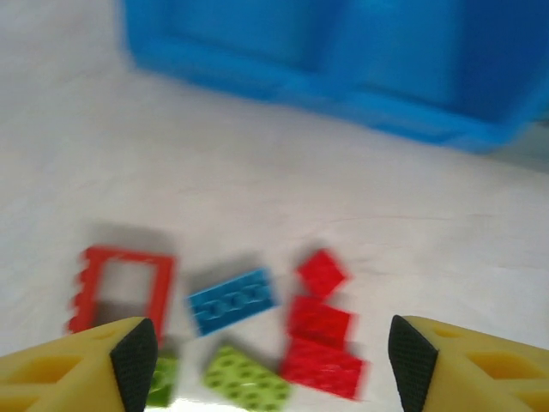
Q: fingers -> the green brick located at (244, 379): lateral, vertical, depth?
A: You'd move 1.9 centimeters left, 14.8 centimeters down and 9.7 centimeters forward.
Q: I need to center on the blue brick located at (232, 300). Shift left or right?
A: Left, that's it.
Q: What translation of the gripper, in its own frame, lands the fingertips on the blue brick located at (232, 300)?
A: In the gripper's own frame, the offset from the fingertips to the blue brick located at (232, 300) is 2.8 centimeters left, 10.0 centimeters down and 12.7 centimeters forward.
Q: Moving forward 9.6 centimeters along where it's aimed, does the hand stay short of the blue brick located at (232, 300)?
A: Yep.
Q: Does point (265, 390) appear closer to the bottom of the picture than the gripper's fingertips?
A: Yep.
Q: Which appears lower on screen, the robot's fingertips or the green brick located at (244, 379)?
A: In the photo, the green brick located at (244, 379) appears lower than the robot's fingertips.
